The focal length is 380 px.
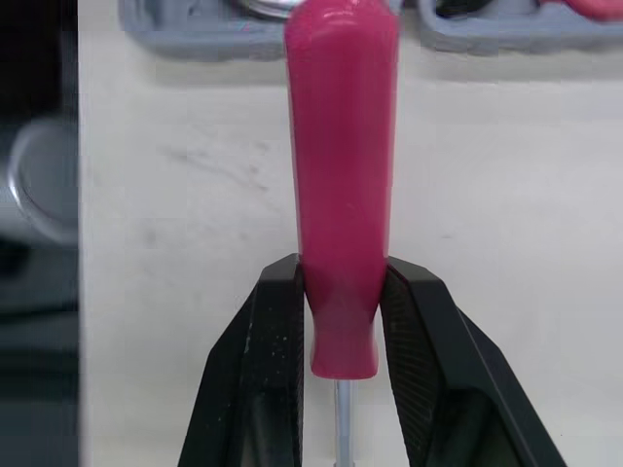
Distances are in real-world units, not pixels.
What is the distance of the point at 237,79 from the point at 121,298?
0.117 m

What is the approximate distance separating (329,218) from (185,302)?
0.122 meters

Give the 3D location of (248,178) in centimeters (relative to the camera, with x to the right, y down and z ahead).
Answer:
(-2.9, -2.7, 17.7)

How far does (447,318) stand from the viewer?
67 mm

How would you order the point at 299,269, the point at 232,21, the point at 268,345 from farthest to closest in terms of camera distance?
the point at 232,21
the point at 299,269
the point at 268,345

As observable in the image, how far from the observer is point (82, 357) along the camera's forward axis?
18.4cm

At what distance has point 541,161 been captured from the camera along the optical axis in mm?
168

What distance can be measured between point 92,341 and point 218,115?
124 mm

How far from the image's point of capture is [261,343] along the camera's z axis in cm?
6.4

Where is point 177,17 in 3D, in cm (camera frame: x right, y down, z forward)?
(-5.9, -9.7, 16.7)

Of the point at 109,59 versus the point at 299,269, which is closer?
the point at 299,269

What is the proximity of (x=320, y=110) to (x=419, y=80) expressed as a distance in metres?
0.118

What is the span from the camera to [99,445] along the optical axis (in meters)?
0.182

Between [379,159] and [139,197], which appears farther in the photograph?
[139,197]

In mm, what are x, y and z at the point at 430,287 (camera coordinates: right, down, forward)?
(24, 10, 75)

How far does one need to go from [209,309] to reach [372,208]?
123 millimetres

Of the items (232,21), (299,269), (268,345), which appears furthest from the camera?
(232,21)

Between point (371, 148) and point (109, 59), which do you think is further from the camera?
point (109, 59)

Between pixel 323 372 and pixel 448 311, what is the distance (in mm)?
45

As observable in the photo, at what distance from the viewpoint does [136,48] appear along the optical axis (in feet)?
0.581

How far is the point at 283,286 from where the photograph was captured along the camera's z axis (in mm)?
77

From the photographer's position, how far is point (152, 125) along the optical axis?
0.179 metres

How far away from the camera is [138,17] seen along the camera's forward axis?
164 millimetres
